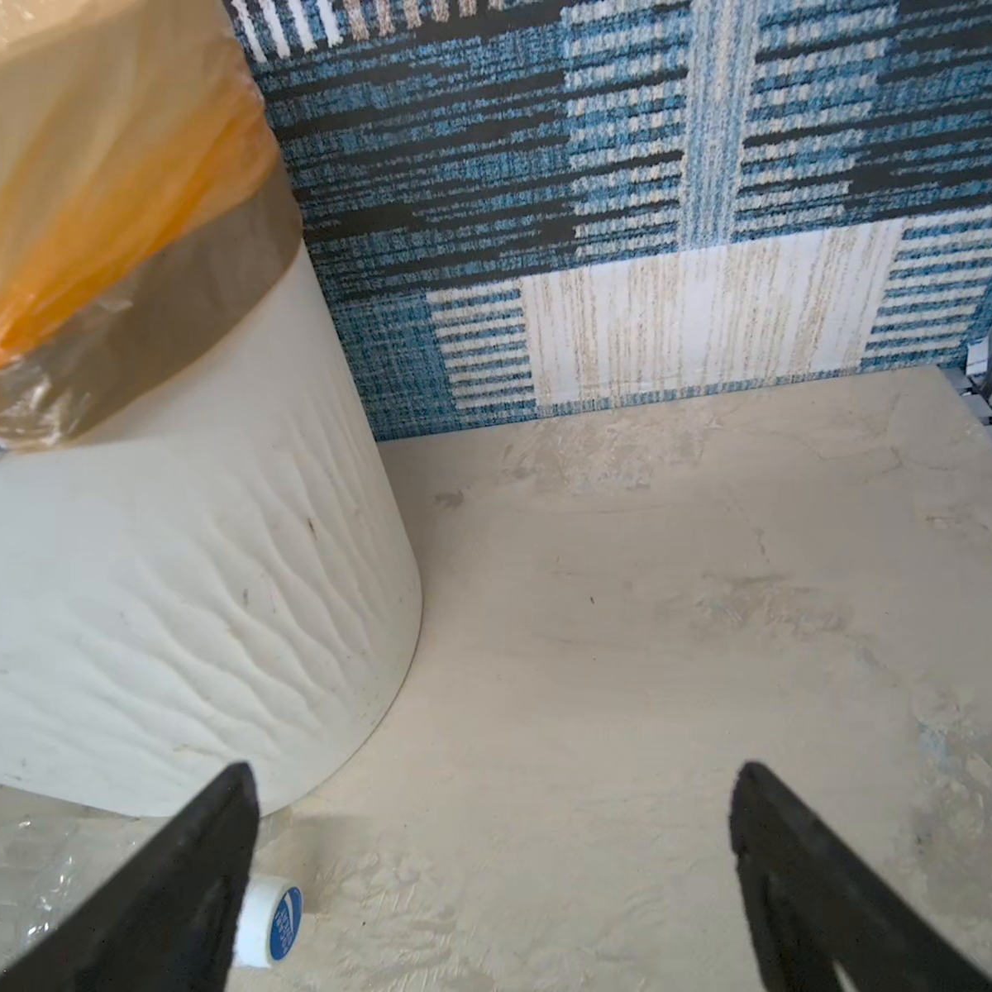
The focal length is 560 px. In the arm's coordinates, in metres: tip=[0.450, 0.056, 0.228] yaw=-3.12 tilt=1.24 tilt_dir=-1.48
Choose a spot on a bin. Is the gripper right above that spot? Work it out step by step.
Bin: pixel (98, 602)
Spot straight below the gripper: (579, 963)
Gap right in the image ≈ -0.116 m
Gap up in the image ≈ 0.061 m
Image right, in the arm's axes = (cos(yaw), sin(yaw)) = (cos(-3.12), sin(-3.12)) = (-1.000, -0.022)
Image up, in the arm's axes = (-sin(yaw), cos(yaw)) = (0.022, -1.000)
Move = gap right × image right + gap up × image up = -0.116 × (-1.000, -0.022) + 0.061 × (0.022, -1.000) = (0.117, -0.058) m
New position = tip + move = (0.450, 0.056) + (0.117, -0.058) = (0.567, -0.002) m
Distance to move = √(0.117² + (-0.058)²) = 0.131 m
Lined up (within 0.02 m)? 0.131 ≥ 0.02, so no
